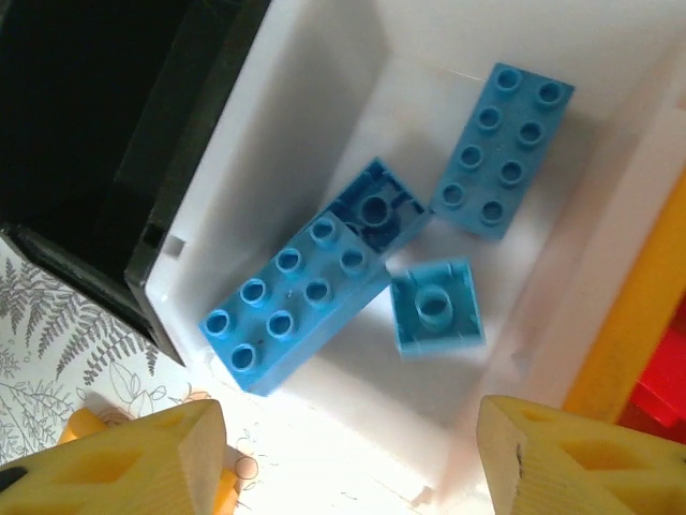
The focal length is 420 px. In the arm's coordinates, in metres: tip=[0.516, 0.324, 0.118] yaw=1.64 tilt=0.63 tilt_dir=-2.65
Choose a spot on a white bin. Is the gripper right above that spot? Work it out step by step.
White bin: at (322, 75)
Where the gripper would land: (411, 363)
Error right in the picture: about -0.022 m
Error up in the picture: about 0.112 m
Picture right, in the arm's axes = (cos(yaw), sin(yaw)) = (cos(1.64), sin(1.64)) = (-0.069, 0.998)
Picture up, in the arm's axes = (-sin(yaw), cos(yaw)) = (-0.998, -0.069)
Move = error right * picture right + error up * picture up = -0.022 * (-0.069, 0.998) + 0.112 * (-0.998, -0.069) = (-0.110, -0.030) m
New position = tip + move = (0.516, 0.324) + (-0.110, -0.030) = (0.406, 0.294) m
Length of the move = sqrt((-0.110)^2 + (-0.030)^2) = 0.114 m
Lined up (within 0.02 m)? 0.114 >= 0.02, so no
